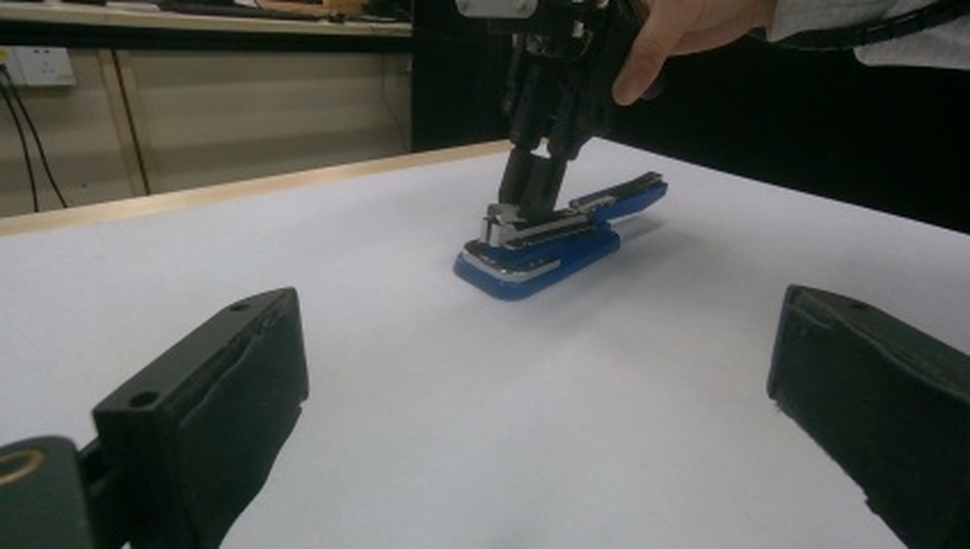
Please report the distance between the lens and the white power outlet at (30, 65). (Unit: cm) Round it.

111 centimetres

